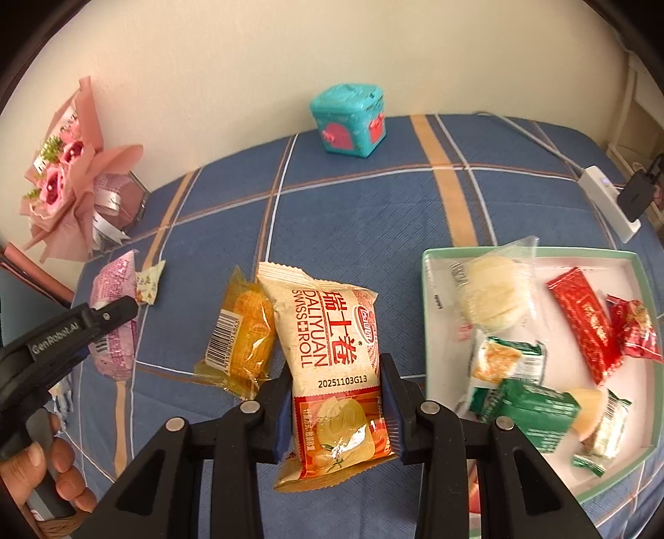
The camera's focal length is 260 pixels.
what is distance of the Daliyuan Swiss roll packet at column 332, row 353 to the camera Answer: roughly 9.9 cm
Checking: how far is the spot at column 536, row 185 from my camera right now? Answer: roughly 22.5 cm
How far is the green-rimmed tray at column 428, row 290 from me, looking through this camera? Answer: roughly 18.5 cm
Are the camera and the spot at column 449, row 271 separated by more than 30 cm? Answer: no
Calculate the distance from the green-rimmed tray at column 428, row 290 to the Daliyuan Swiss roll packet at column 332, row 353. Answer: roughly 11.4 cm
Work out how far the spot at column 257, row 125 is from the spot at column 208, row 117. Answer: roughly 9.4 cm
